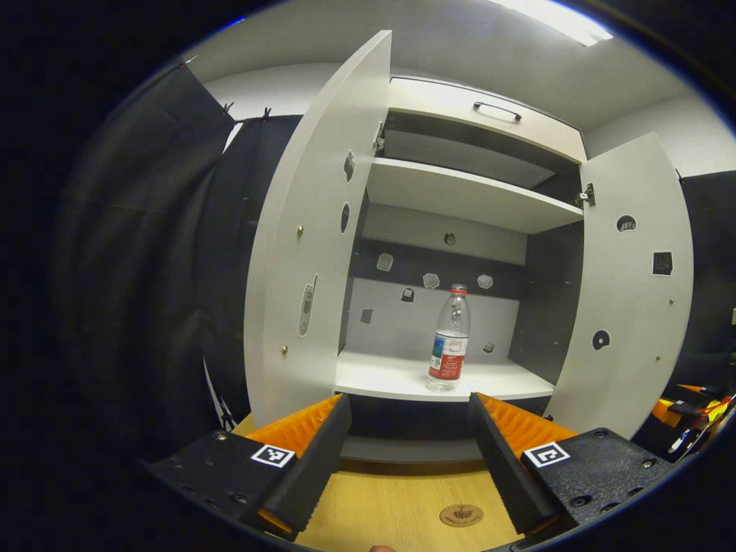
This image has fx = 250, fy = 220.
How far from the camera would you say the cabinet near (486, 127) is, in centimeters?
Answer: 36.5
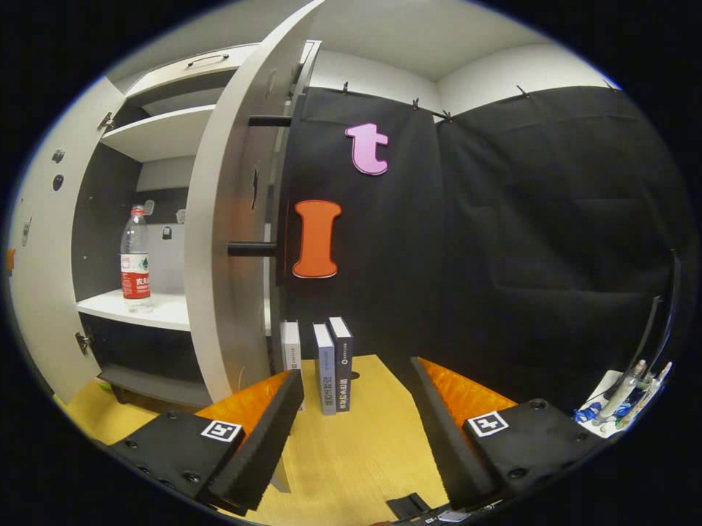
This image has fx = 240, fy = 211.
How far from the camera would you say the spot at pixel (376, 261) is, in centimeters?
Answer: 88.3
